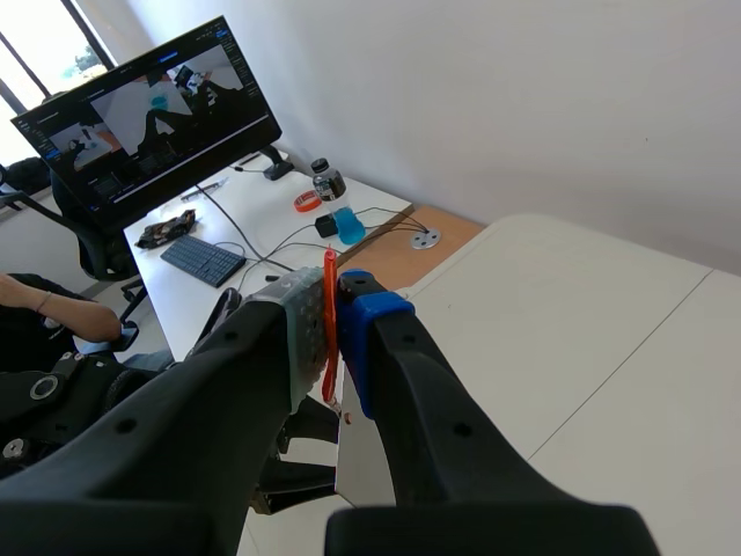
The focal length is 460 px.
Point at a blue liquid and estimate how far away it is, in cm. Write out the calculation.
Location: (351, 231)
Edge pixels: (340, 210), (356, 241)
Apparent span = √((356 − 340)² + (241 − 210)²) = 35 px
Physical span ≈ 8.8 cm
Distance from the camera = focal length × physical span ÷ apparent span = 460 × 8.8 ÷ 35 = 115.7 cm
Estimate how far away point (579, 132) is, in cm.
68.7
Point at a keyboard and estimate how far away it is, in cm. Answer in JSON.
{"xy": [202, 260], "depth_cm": 135.7}
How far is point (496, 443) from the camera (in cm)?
6.4
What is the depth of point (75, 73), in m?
2.889
